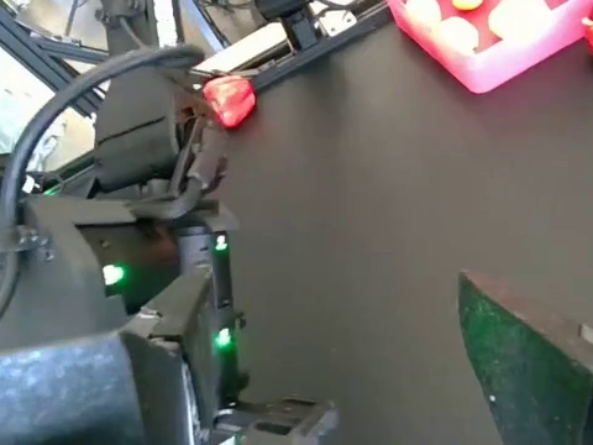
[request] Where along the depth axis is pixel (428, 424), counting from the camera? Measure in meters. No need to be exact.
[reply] 0.33
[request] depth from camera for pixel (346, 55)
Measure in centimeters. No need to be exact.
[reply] 66
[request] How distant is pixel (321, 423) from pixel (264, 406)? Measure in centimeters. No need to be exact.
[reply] 4
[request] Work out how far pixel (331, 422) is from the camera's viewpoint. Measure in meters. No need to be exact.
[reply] 0.23
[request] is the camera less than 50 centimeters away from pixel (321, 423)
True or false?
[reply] true
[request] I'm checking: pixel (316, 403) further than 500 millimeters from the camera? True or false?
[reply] false
